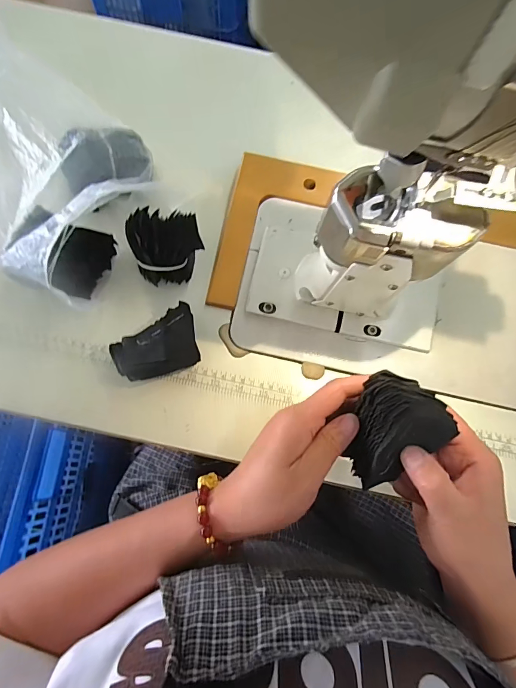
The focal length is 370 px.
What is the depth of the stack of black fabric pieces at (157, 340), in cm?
37.5
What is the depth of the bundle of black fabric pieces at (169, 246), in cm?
37.7
